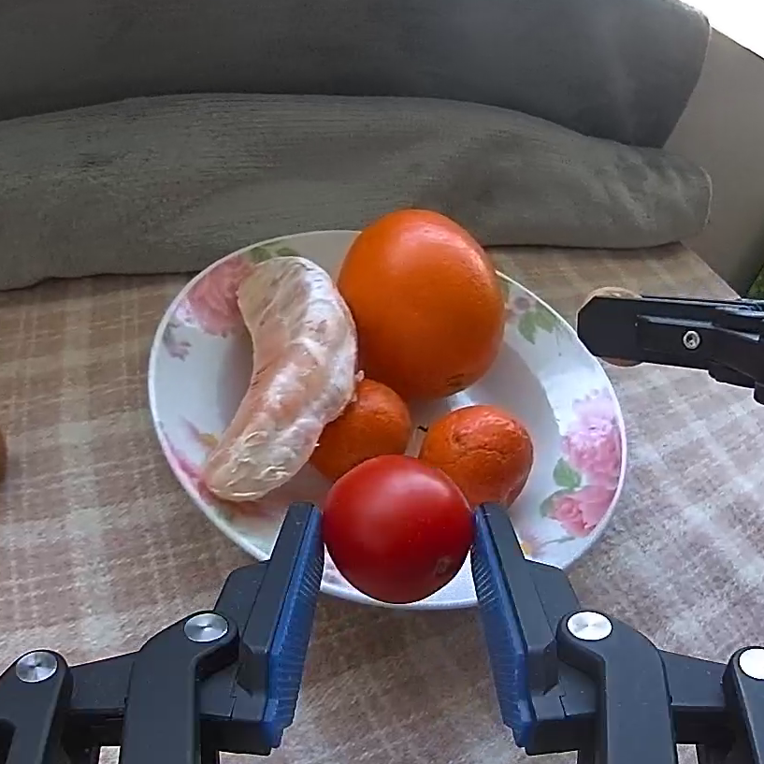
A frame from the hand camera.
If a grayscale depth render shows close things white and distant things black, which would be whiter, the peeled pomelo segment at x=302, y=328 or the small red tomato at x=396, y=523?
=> The small red tomato.
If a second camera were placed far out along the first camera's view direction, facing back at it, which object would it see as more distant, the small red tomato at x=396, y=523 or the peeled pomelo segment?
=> The small red tomato.
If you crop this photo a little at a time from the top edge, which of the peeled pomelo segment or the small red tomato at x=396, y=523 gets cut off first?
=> The peeled pomelo segment.
